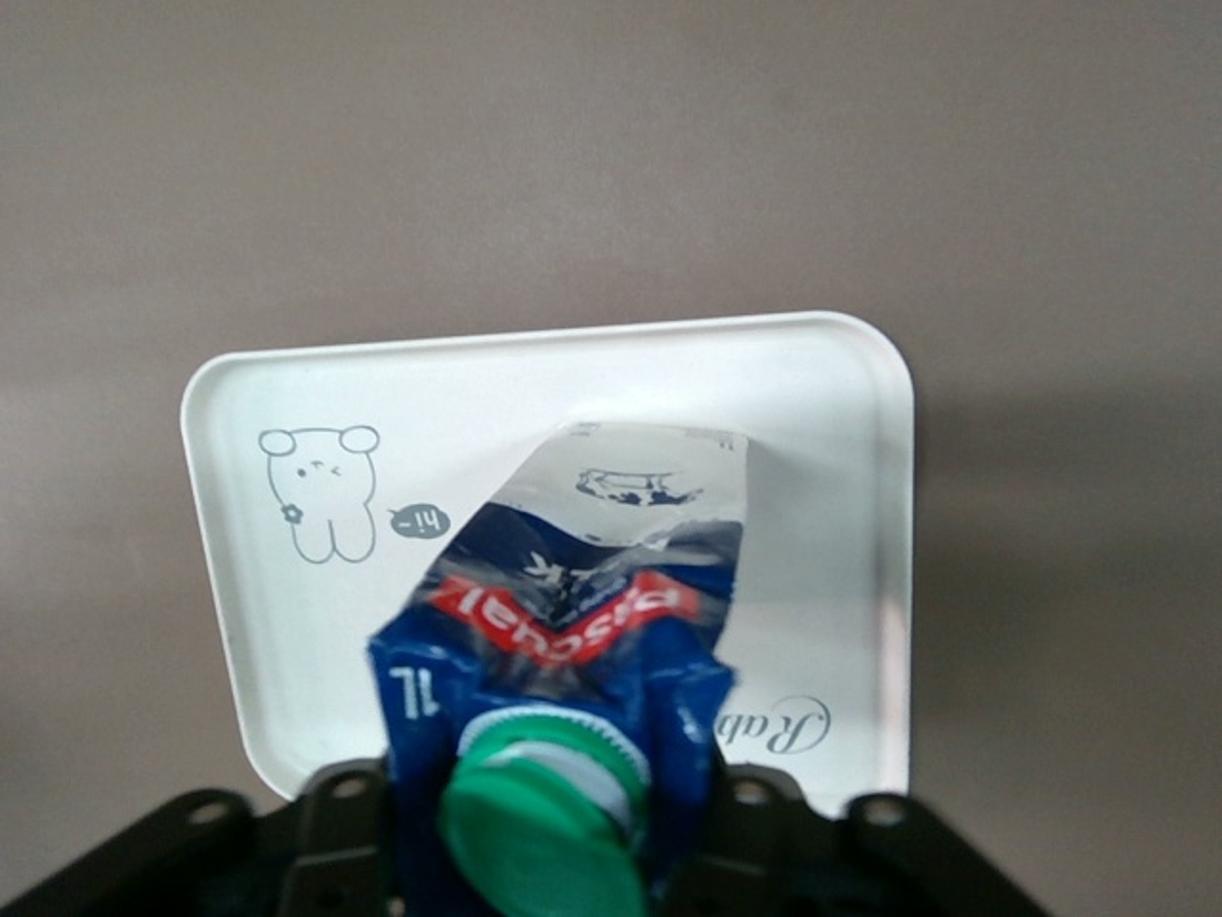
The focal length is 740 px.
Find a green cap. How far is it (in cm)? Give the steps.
Pixel: (541, 822)
Edge pixels: (440, 810), (644, 810)
Apparent size = 644 - 440 = 204 px
Physical size ≈ 3.0 cm
Distance = focal length × physical size / apparent size = 740 × 3.0 / 204 = 10.9 cm
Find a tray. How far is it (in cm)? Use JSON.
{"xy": [409, 430], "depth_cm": 32.3}
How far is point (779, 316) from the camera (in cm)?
27.4
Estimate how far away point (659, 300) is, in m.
0.288
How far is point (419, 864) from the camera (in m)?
0.118
